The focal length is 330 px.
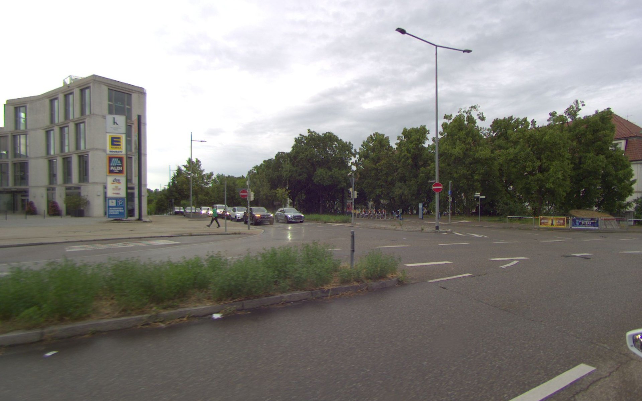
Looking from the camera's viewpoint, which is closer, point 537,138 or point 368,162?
point 537,138

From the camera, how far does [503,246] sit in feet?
39.1

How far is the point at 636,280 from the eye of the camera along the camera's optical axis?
6.73 meters

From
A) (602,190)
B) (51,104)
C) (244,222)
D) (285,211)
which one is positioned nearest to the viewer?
(244,222)

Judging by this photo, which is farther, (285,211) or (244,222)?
(285,211)

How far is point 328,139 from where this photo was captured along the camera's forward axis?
57.6 m

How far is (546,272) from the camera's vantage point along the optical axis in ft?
24.2

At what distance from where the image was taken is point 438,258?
913 centimetres

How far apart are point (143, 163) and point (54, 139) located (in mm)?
12257

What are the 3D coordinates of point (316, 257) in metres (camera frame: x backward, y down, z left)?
(-6.53, 1.03, 0.14)

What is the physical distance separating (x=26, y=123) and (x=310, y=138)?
41.0 m

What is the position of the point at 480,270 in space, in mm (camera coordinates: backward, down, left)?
(-7560, 1491, -3611)

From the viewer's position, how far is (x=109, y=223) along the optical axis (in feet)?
81.8

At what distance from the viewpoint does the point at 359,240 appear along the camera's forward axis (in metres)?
13.6

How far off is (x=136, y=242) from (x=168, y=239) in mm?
1260

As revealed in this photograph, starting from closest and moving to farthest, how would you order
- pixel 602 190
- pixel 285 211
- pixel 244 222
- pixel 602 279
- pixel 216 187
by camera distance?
1. pixel 602 279
2. pixel 244 222
3. pixel 285 211
4. pixel 602 190
5. pixel 216 187

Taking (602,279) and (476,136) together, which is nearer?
(602,279)

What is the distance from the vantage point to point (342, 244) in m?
12.2

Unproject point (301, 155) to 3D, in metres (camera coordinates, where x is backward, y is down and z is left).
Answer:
(-51.49, -7.14, 3.42)

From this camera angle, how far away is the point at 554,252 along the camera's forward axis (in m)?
10.7

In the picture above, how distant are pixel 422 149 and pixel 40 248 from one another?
167 ft

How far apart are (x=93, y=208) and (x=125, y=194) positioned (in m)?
12.2

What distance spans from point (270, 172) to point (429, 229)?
44560 mm
